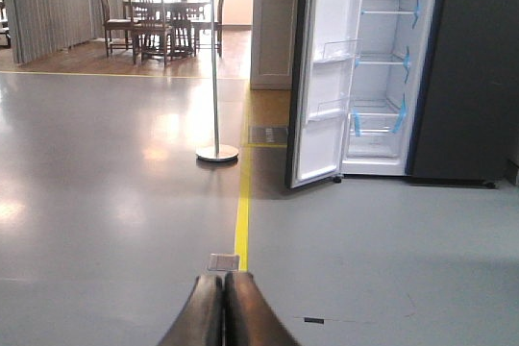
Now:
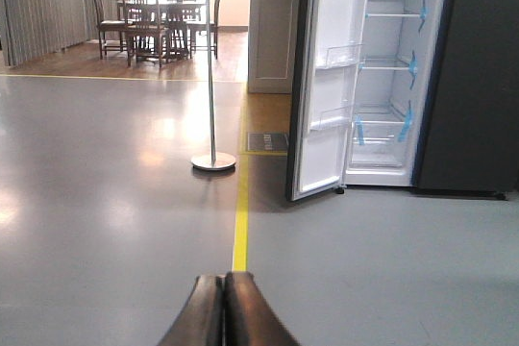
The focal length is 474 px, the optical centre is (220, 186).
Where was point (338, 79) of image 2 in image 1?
[335, 72]
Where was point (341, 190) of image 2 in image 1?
[338, 179]
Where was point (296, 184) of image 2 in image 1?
[295, 172]
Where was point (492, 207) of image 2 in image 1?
[482, 194]
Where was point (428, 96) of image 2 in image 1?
[420, 89]
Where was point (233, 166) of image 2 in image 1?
[235, 157]
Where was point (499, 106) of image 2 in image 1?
[488, 98]
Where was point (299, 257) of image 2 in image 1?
[297, 238]
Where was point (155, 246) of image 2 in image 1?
[162, 229]
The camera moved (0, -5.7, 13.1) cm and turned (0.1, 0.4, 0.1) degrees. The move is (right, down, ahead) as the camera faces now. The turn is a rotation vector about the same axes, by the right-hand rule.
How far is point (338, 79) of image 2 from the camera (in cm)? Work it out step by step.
In image 1: (335, 72)
Lens distortion: small
Corrected for the turn = (335, 72) rotated by (-0.1, -0.4, -0.1) degrees = (331, 73)
Shift in x = 331 - 338 = -7 px, too small to triangulate
Depth ≈ 214.2 cm
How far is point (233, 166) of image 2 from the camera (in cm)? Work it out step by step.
In image 1: (235, 157)
Lens distortion: small
Corrected for the turn = (235, 157) rotated by (-0.1, -0.4, -0.1) degrees = (232, 158)
Shift in y = 158 - 166 = -8 px, too small to triangulate
Depth ≈ 281.4 cm
